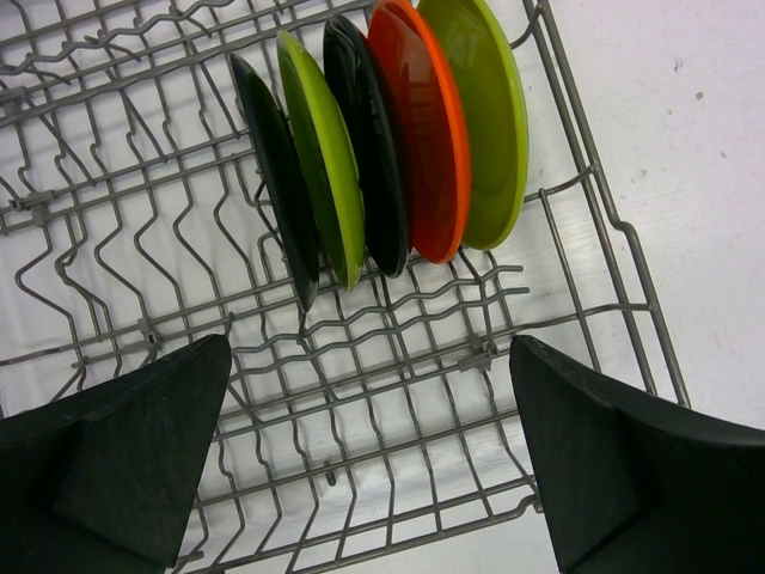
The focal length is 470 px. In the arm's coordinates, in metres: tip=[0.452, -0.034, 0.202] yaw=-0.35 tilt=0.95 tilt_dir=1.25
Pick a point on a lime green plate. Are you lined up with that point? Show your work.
Lime green plate: pixel (325, 152)
Spot straight below the gripper: (390, 333)
Error right in the image ≈ -0.021 m
Error up in the image ≈ 0.082 m
Image right, in the arm's axes = (cos(yaw), sin(yaw)) = (cos(-0.35), sin(-0.35)) = (0.939, -0.343)
Image up, in the arm's axes = (-sin(yaw), cos(yaw)) = (0.343, 0.939)
Move = error right × image right + error up × image up = -0.021 × (0.939, -0.343) + 0.082 × (0.343, 0.939) = (0.008, 0.084) m
New position = tip + move = (0.452, -0.034) + (0.008, 0.084) = (0.460, 0.050) m
Distance to move = √(0.008² + 0.084²) = 0.084 m
Lined up (within 0.02 m)? 0.084 ≥ 0.02, so no
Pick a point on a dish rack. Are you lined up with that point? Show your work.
Dish rack: pixel (367, 441)
Spot straight below the gripper: (390, 333)
Error right in the image ≈ -0.017 m
Error up in the image ≈ -0.079 m
Image right, in the arm's axes = (cos(yaw), sin(yaw)) = (cos(-0.35), sin(-0.35)) = (0.939, -0.343)
Image up, in the arm's axes = (-sin(yaw), cos(yaw)) = (0.343, 0.939)
Move = error right × image right + error up × image up = -0.017 × (0.939, -0.343) + (-0.079) × (0.343, 0.939) = (-0.043, -0.068) m
New position = tip + move = (0.452, -0.034) + (-0.043, -0.068) = (0.409, -0.102) m
Distance to move = √((-0.043)² + (-0.068)²) = 0.080 m
Lined up (within 0.02 m)? 0.080 ≥ 0.02, so no
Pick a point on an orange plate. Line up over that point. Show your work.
Orange plate: pixel (408, 50)
Spot straight below the gripper: (390, 333)
Error right in the image ≈ 0.014 m
Error up in the image ≈ 0.138 m
Image right, in the arm's axes = (cos(yaw), sin(yaw)) = (cos(-0.35), sin(-0.35)) = (0.939, -0.343)
Image up, in the arm's axes = (-sin(yaw), cos(yaw)) = (0.343, 0.939)
Move = error right × image right + error up × image up = 0.014 × (0.939, -0.343) + 0.138 × (0.343, 0.939) = (0.060, 0.125) m
New position = tip + move = (0.452, -0.034) + (0.060, 0.125) = (0.512, 0.091) m
Distance to move = √(0.060² + 0.125²) = 0.139 m
Lined up already (within 0.02 m)? 0.139 ≥ 0.02, so no
